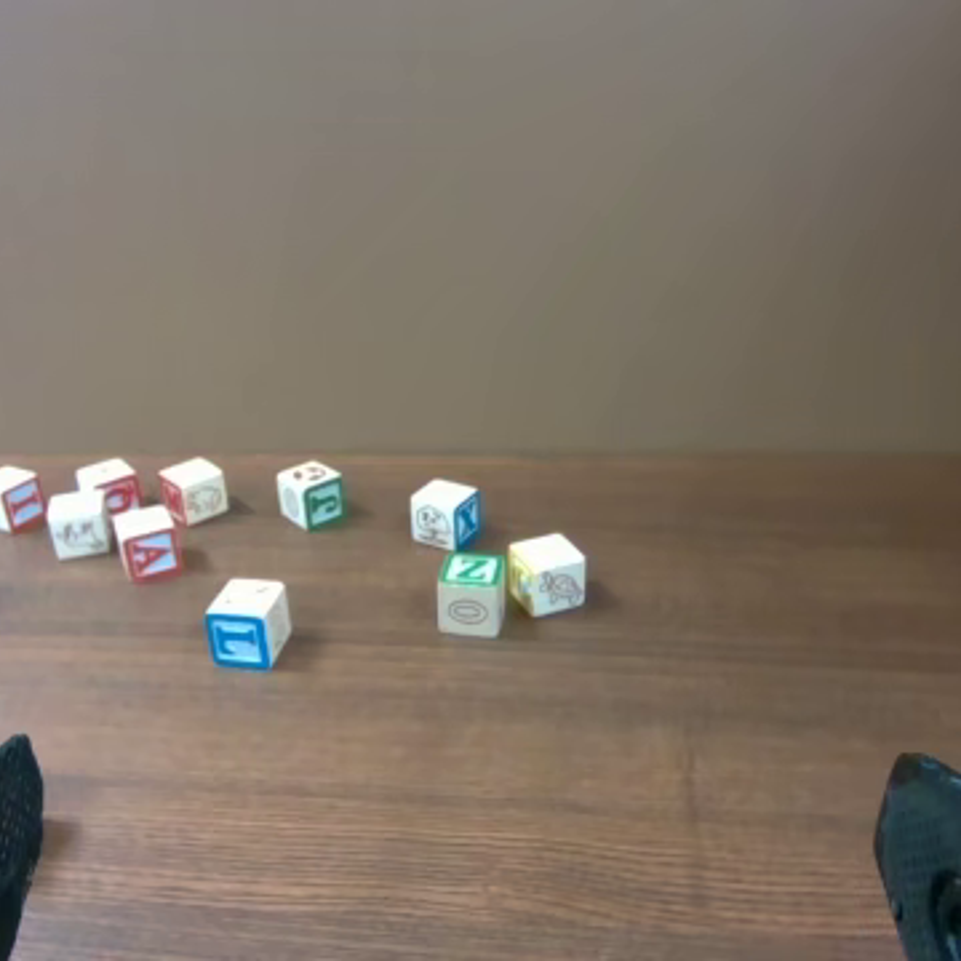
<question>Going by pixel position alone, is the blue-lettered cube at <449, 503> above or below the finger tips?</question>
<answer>above</answer>
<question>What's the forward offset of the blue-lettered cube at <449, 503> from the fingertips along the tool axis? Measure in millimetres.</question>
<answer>383 mm</answer>
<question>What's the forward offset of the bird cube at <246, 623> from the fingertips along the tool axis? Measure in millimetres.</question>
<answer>271 mm</answer>
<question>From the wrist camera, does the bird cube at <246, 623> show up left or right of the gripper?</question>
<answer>left</answer>
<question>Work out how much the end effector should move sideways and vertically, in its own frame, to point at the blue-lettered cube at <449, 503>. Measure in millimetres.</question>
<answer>left: 10 mm / down: 153 mm</answer>
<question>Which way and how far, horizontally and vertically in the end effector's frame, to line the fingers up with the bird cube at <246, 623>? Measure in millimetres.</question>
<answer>left: 103 mm / down: 161 mm</answer>
